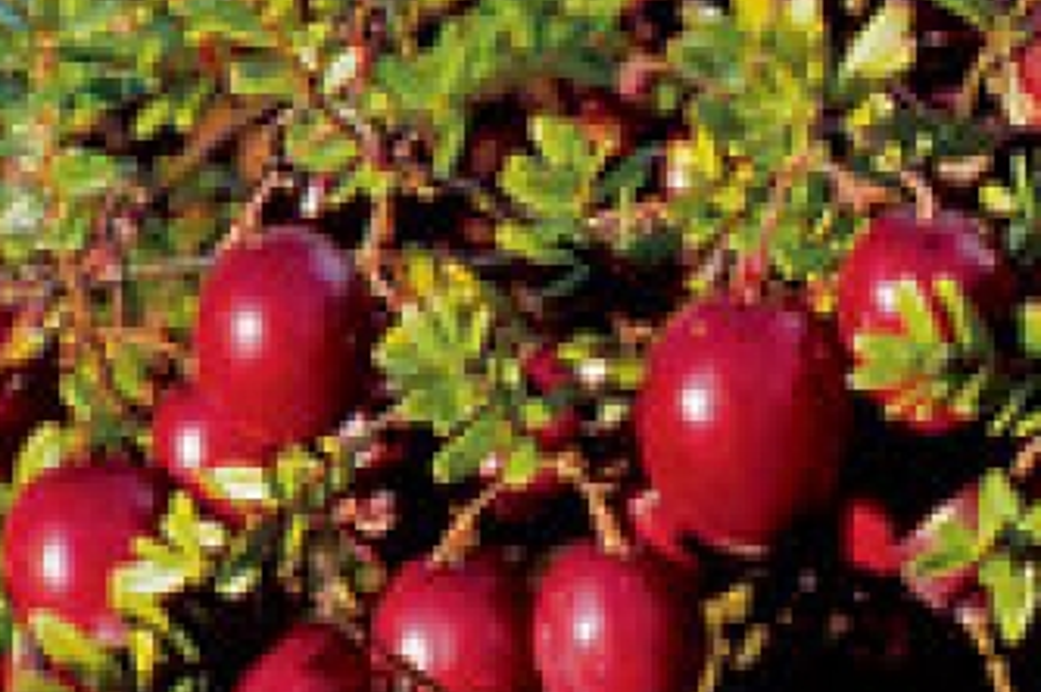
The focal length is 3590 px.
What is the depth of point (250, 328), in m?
0.27
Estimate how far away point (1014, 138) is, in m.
0.27
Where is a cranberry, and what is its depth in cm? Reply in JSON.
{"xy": [743, 419], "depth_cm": 26.0}
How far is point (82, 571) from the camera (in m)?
0.28
